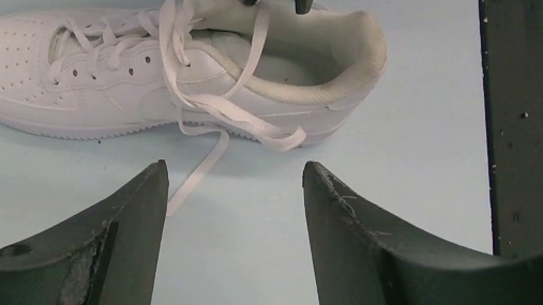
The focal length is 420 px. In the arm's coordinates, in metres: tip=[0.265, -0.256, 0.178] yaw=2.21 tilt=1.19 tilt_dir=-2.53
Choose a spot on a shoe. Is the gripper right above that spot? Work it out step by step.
Shoe: pixel (97, 70)
Going straight down, the gripper lands at: (223, 217)
Gap right in the picture: about -0.077 m
Gap up in the picture: about 0.077 m
Picture right, in the arm's axes = (cos(yaw), sin(yaw)) = (cos(2.21), sin(2.21)) = (-0.597, 0.803)
Picture up, in the arm's axes = (-sin(yaw), cos(yaw)) = (-0.803, -0.597)
Move = gap right * picture right + gap up * picture up = -0.077 * (-0.597, 0.803) + 0.077 * (-0.803, -0.597) = (-0.016, -0.108) m
New position = tip + move = (0.265, -0.256) + (-0.016, -0.108) = (0.249, -0.364) m
Length of the move = sqrt((-0.016)^2 + (-0.108)^2) = 0.109 m
Lined up (within 0.02 m)? 0.109 >= 0.02, so no
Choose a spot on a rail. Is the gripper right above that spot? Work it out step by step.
Rail: pixel (525, 102)
Going straight down, the gripper lands at: (223, 217)
Gap right in the picture: about 0.256 m
Gap up in the picture: about 0.095 m
Picture right, in the arm's axes = (cos(yaw), sin(yaw)) = (cos(2.21), sin(2.21)) = (-0.597, 0.803)
Picture up, in the arm's axes = (-sin(yaw), cos(yaw)) = (-0.803, -0.597)
Move = gap right * picture right + gap up * picture up = 0.256 * (-0.597, 0.803) + 0.095 * (-0.803, -0.597) = (-0.229, 0.149) m
New position = tip + move = (0.265, -0.256) + (-0.229, 0.149) = (0.036, -0.107) m
Length of the move = sqrt((-0.229)^2 + 0.149^2) = 0.273 m
Lined up (within 0.02 m)? 0.273 >= 0.02, so no
